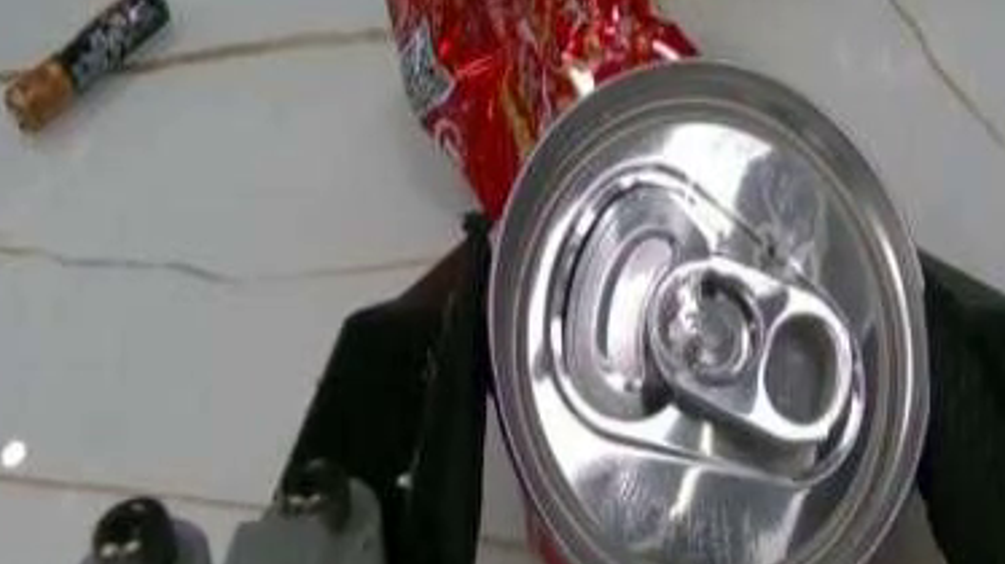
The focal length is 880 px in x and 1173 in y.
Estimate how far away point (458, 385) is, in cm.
10.5
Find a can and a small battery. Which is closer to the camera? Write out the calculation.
Can: pixel (702, 310), depth ~ 10.9 cm
Small battery: pixel (130, 22), depth ~ 22.9 cm
Depths: 10.9 < 22.9
Closer to the camera: can
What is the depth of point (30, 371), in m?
0.17
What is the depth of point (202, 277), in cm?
17.7
